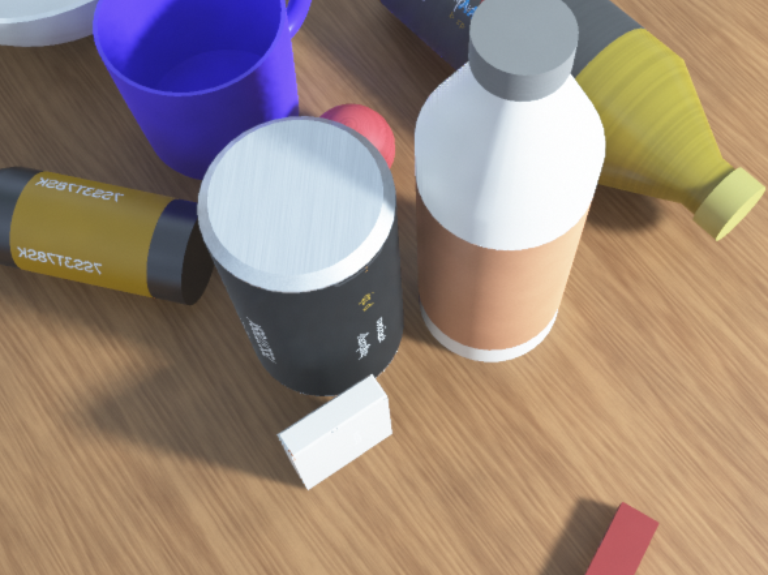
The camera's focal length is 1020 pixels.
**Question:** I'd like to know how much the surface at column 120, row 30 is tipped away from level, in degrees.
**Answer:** 88°.

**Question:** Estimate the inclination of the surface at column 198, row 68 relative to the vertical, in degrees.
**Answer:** 90°.

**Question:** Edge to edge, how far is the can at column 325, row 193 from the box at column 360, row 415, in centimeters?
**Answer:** 1.2cm.

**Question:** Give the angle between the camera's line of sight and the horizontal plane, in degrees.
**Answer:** 67°.

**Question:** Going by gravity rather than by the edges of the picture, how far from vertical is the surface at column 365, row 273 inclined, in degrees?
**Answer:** 1°.

